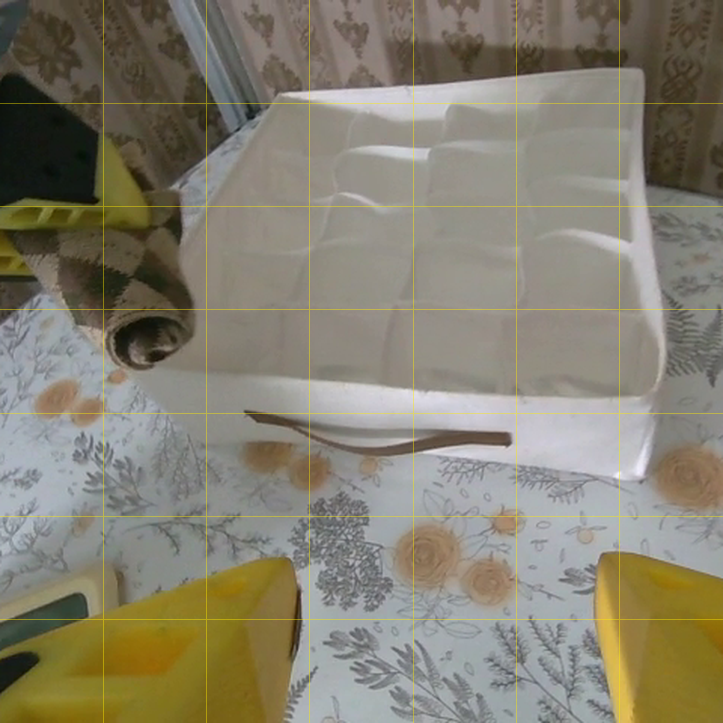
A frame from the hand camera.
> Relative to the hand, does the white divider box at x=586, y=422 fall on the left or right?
right
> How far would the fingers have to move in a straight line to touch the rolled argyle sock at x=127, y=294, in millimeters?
191
